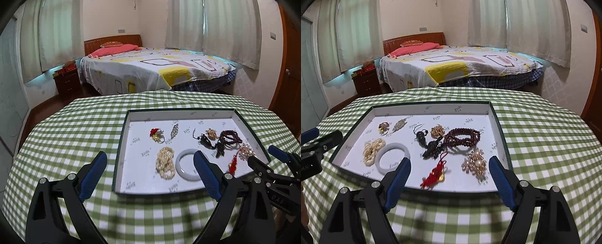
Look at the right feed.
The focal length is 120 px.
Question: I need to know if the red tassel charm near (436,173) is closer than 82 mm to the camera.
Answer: no

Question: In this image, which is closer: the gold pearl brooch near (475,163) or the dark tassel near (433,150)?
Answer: the gold pearl brooch

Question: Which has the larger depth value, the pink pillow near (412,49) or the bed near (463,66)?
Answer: the pink pillow

